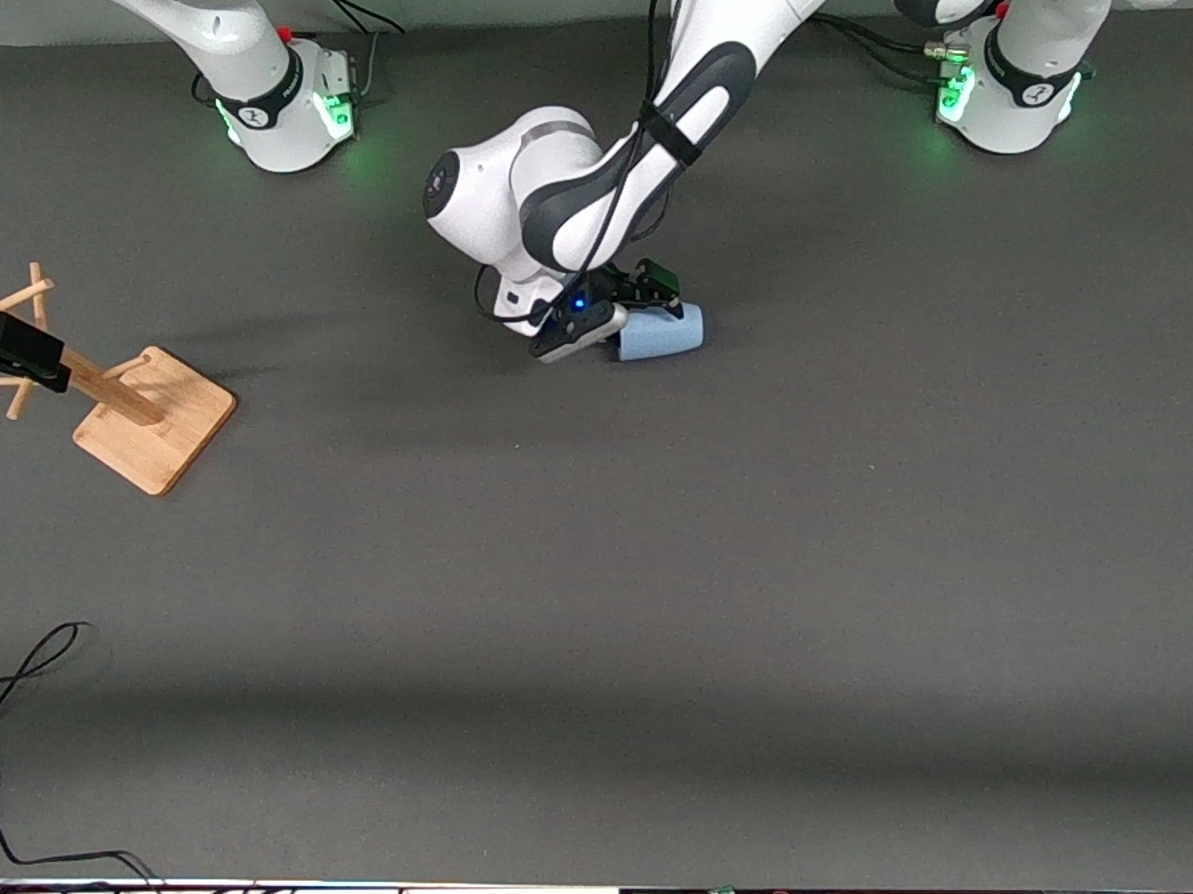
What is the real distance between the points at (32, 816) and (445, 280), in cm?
79.2
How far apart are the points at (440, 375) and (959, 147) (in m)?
0.792
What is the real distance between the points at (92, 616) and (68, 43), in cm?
92.7
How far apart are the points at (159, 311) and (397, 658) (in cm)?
59.6
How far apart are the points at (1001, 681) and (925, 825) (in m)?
0.179
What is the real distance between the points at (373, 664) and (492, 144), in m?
0.607
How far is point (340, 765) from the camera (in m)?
0.981
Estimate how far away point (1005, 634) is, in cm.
99.9
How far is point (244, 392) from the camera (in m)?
1.145
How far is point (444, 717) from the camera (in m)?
0.996
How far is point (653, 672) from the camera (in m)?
1.002
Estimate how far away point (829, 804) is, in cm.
94.7
